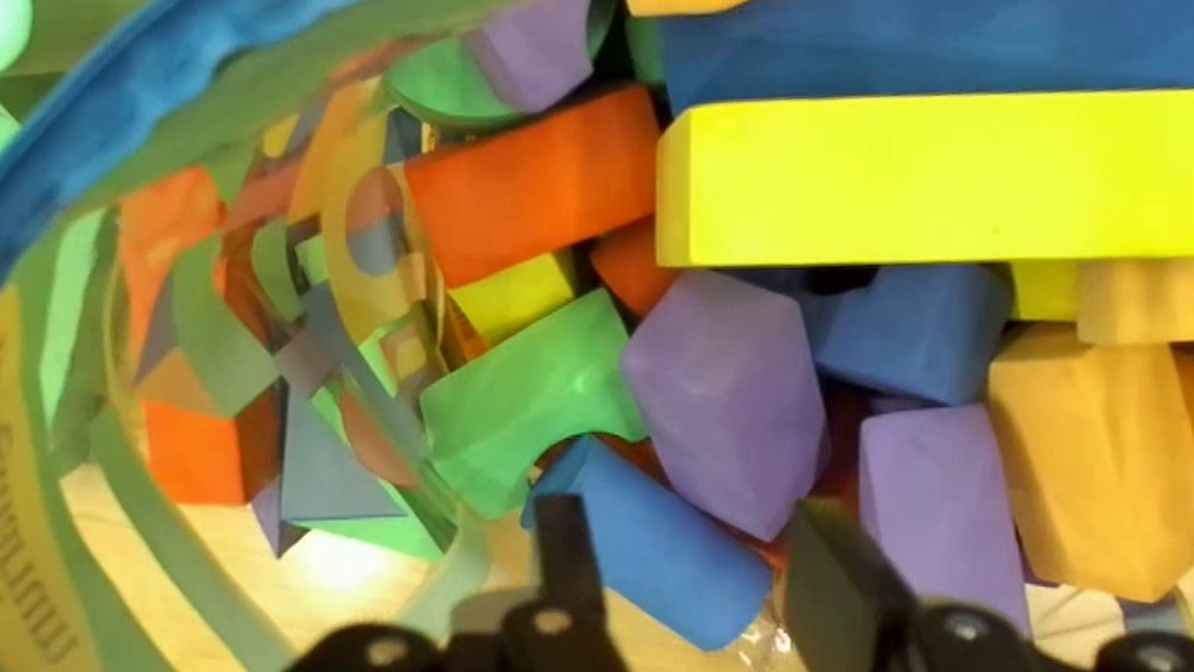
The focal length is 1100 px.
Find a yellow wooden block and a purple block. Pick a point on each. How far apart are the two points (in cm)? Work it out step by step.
Yellow wooden block: pixel (958, 178), depth ~ 25.0 cm
Purple block: pixel (718, 368), depth ~ 29.7 cm
Offset across the image ~ 6.0 cm
Depth offset = 29.7 - 25.0 = 4.7 cm
Straight-line distance = sqrt(offset across the image**2 + depth offset**2) = sqrt(6.0**2 + 4.7**2) = 7.6 cm
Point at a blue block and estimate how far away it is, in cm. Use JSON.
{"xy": [979, 2], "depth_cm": 25.3}
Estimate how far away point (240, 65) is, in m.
0.153
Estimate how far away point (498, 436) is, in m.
0.352
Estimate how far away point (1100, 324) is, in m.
0.291
